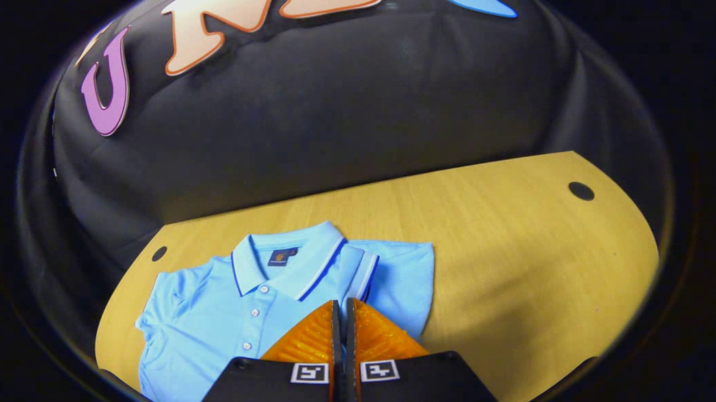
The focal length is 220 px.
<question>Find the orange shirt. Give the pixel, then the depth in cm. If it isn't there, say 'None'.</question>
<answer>None</answer>
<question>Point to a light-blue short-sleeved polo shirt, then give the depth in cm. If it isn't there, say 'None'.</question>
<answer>226,310, 19.4 cm</answer>
